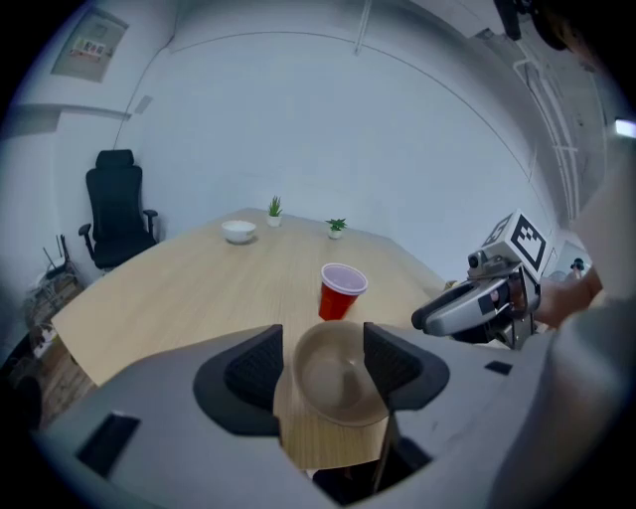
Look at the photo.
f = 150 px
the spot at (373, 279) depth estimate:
41 cm.
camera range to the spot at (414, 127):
78 cm.
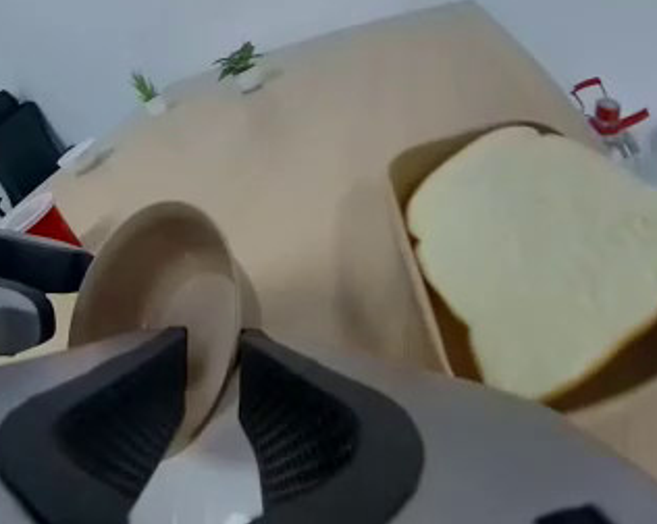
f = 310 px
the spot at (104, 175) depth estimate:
46 cm.
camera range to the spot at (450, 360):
14 cm.
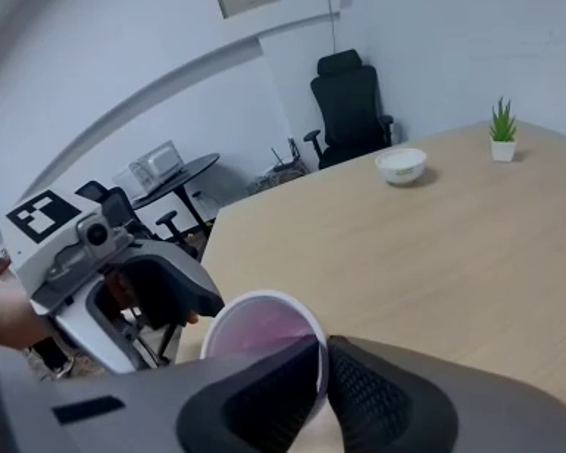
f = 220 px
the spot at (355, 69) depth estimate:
144 cm.
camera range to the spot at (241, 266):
39 cm.
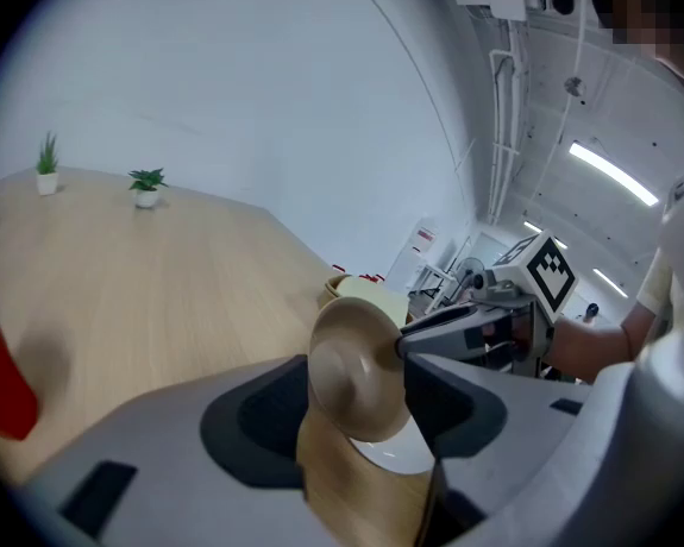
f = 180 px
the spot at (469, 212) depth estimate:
321 cm.
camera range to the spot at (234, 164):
65 cm.
